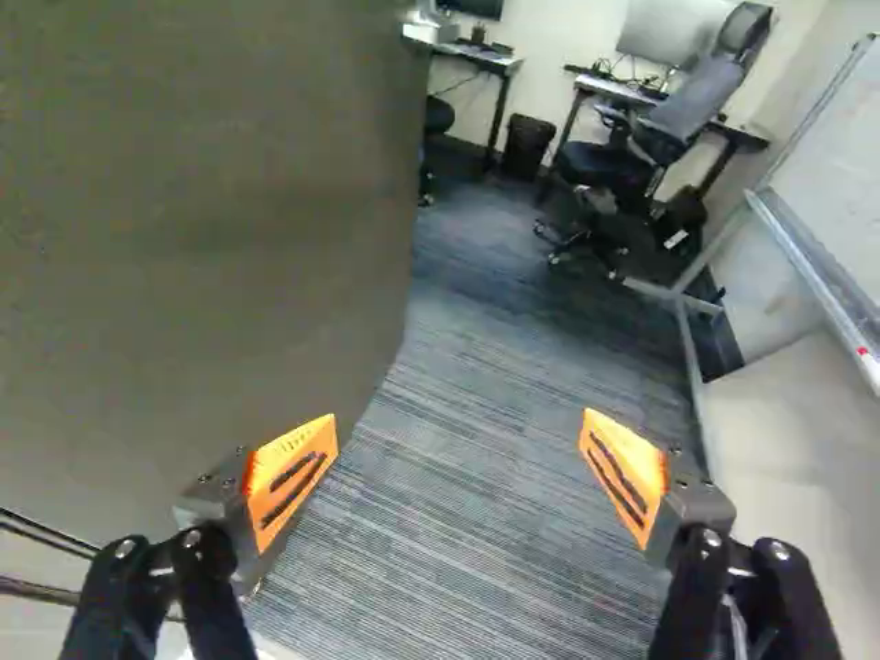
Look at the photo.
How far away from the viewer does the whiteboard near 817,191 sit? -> 1.05 meters
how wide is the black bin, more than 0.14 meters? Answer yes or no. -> yes
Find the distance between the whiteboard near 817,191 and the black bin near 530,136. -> 1.93 meters
